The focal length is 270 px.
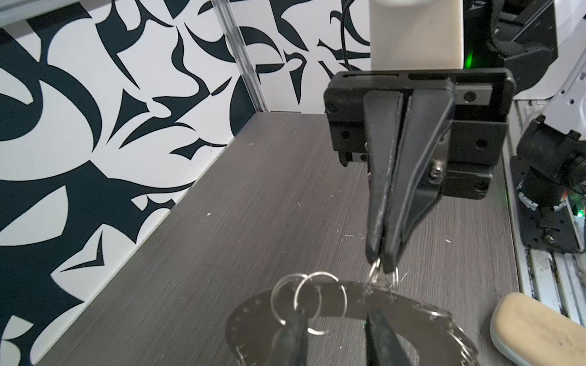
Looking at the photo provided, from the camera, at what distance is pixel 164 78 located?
68.5cm

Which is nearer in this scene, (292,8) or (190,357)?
(190,357)

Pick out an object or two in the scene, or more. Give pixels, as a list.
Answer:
- keyring [296,304]

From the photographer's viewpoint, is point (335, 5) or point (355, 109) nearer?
point (355, 109)

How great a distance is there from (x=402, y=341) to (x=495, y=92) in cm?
33.4

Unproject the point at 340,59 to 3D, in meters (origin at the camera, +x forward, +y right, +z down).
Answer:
(0.735, 0.140, -0.330)

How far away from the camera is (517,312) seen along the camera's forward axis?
0.285m

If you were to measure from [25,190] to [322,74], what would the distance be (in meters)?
0.674

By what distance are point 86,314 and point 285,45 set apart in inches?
28.81

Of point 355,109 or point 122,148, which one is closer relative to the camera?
point 355,109

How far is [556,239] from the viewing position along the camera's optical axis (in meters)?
0.348

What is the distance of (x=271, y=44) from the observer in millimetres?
806

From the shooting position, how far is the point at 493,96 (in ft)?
0.414

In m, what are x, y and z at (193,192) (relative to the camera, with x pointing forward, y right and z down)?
(0.719, -0.239, 0.020)

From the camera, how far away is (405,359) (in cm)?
6.8

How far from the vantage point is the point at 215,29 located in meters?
0.791

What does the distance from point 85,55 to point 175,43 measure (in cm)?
20.0

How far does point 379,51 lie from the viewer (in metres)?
0.147
